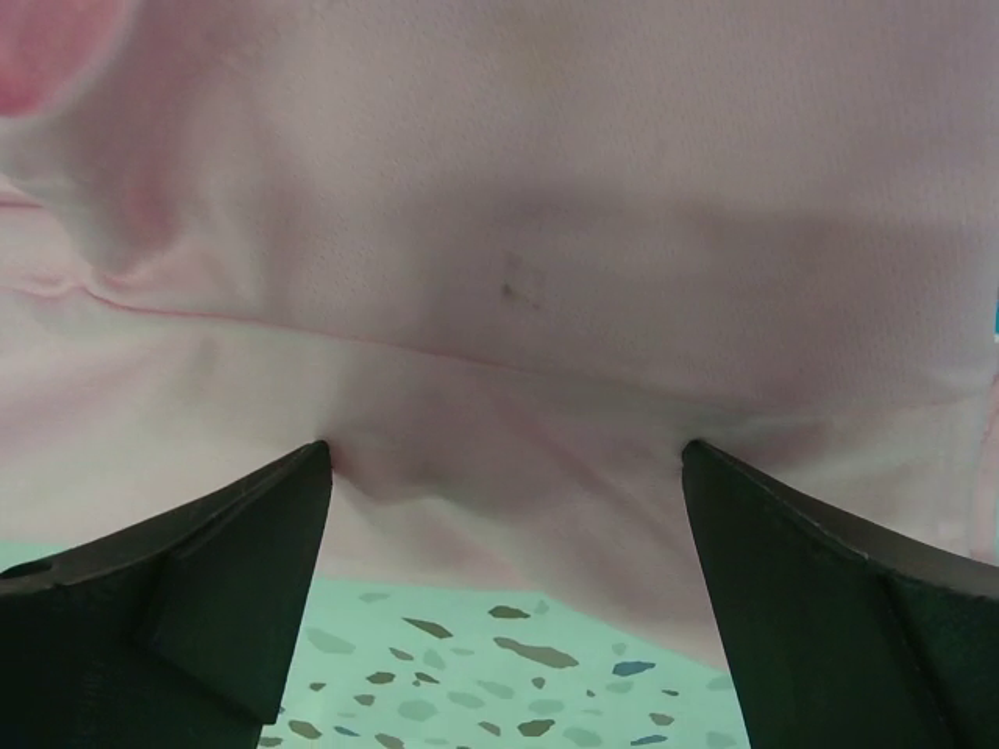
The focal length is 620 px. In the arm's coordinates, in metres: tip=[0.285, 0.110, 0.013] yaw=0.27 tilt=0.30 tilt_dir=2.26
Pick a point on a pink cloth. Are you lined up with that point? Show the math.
Pink cloth: at (508, 248)
Spot straight below the gripper: (508, 444)
Offset right in the picture ≈ 0.000 m
Offset up in the picture ≈ 0.052 m
Picture right, in the arm's axes = (cos(yaw), sin(yaw)) = (cos(0.27), sin(0.27)) = (0.964, 0.267)
Picture up, in the arm's axes = (-sin(yaw), cos(yaw)) = (-0.267, 0.964)
Move = offset right · picture right + offset up · picture up = 0.000 · (0.964, 0.267) + 0.052 · (-0.267, 0.964) = (-0.014, 0.050) m
Goal = tip + move = (0.285, 0.110) + (-0.014, 0.050) = (0.271, 0.160) m
Length of the move = √((-0.014)² + 0.050²) = 0.052 m
Lined up (within 0.02 m)? 0.052 ≥ 0.02, so no
